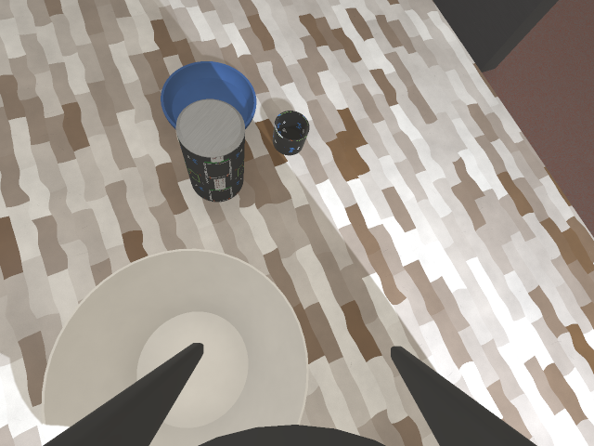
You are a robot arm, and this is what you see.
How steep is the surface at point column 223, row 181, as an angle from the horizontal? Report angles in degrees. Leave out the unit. 90
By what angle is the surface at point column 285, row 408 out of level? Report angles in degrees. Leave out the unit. 57
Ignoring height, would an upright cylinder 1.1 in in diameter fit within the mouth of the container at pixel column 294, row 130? Yes.
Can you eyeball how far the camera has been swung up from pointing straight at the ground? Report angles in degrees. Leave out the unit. 21
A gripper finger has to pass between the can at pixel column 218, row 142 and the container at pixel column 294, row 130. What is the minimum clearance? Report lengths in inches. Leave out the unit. 2.2
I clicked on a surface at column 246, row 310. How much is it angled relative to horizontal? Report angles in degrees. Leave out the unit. 55
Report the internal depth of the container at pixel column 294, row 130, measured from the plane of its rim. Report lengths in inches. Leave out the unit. 1.4
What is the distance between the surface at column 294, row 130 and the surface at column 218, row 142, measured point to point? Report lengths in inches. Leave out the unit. 7.1
